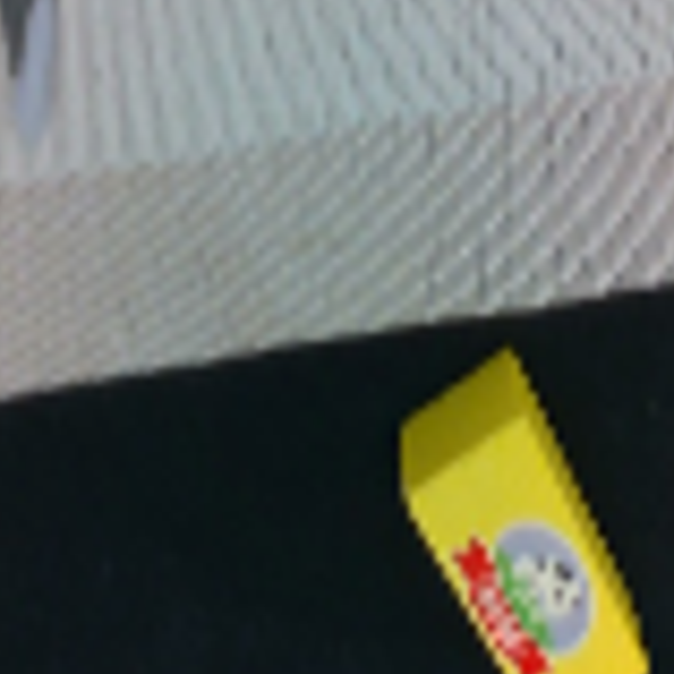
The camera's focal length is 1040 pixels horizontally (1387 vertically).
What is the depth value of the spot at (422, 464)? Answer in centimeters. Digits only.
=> 28.1
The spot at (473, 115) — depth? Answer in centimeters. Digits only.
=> 23.9
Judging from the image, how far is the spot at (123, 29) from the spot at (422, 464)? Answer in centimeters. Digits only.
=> 11.6
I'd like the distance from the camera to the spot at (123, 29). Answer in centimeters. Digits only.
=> 23.2
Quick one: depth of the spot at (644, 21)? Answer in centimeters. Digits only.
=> 23.0
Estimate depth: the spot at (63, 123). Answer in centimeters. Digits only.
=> 24.2
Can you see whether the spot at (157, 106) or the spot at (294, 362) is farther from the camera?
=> spot at (294, 362)
